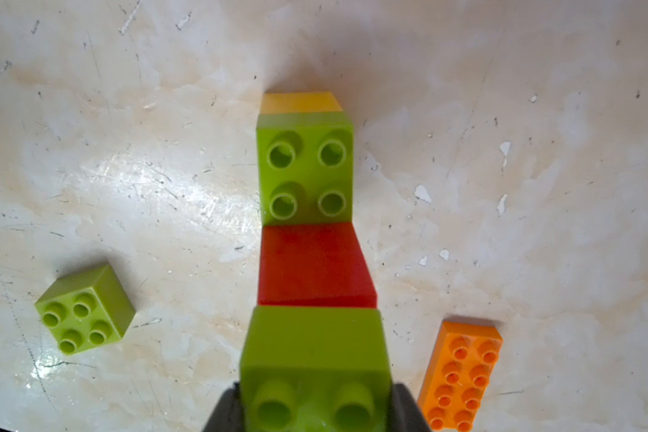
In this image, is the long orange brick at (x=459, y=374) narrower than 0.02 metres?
no
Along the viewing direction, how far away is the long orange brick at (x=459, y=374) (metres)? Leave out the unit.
0.223
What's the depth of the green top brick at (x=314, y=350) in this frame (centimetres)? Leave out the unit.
8.8
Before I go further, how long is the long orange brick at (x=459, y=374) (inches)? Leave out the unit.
2.6
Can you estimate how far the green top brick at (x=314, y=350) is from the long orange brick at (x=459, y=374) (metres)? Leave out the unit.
0.171
